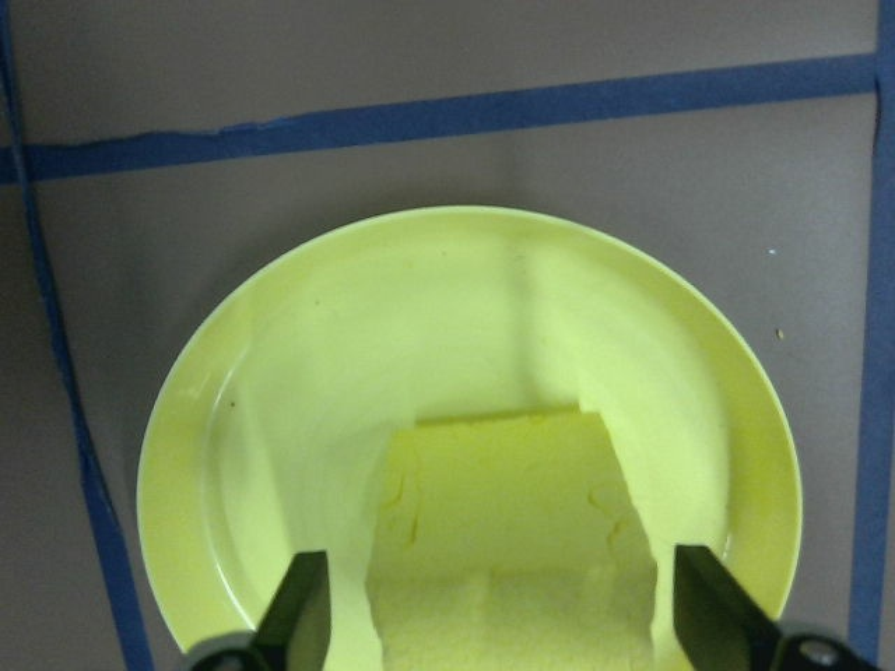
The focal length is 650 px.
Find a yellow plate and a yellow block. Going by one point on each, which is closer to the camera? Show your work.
Yellow plate: at (265, 420), depth: about 19.3 cm
Yellow block: at (497, 475), depth: about 16.7 cm
Compare the depths: 16.7 < 19.3
Closer to the camera: yellow block
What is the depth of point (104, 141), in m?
0.183
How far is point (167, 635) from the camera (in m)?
0.220
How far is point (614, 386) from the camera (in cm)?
18.9
